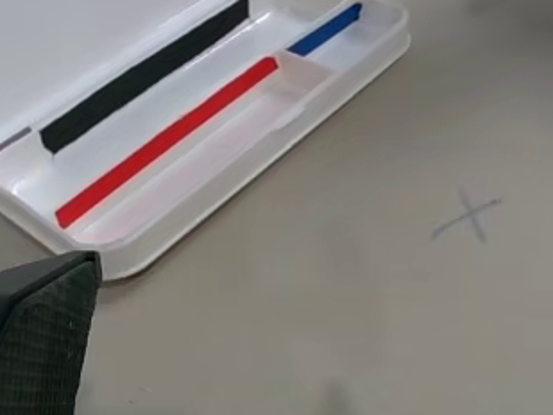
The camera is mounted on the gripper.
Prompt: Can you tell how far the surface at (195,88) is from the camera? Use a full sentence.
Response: The surface at (195,88) has a depth from the camera of 31.9 cm.

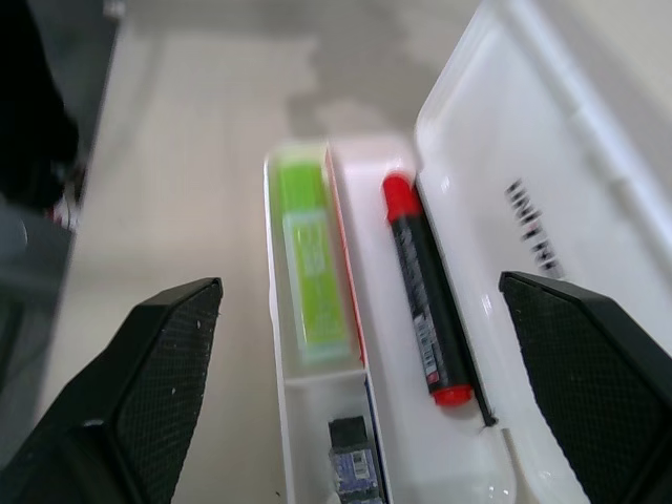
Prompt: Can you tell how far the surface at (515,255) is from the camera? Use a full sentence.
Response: The surface at (515,255) has a depth from the camera of 17.3 cm.

